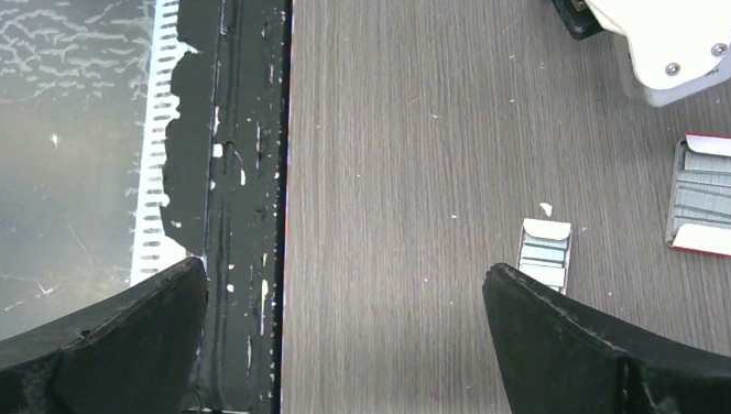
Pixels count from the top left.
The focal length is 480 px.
- measured depth of the small red-and-white box seen at x=710, y=194: 30 centimeters
- line length the small red-and-white box seen at x=710, y=194 to pixel x=393, y=14: 26 centimeters
- pixel x=366, y=162 z distance from camera: 36 centimeters
- distance from pixel x=366, y=162 to pixel x=621, y=3: 19 centimeters
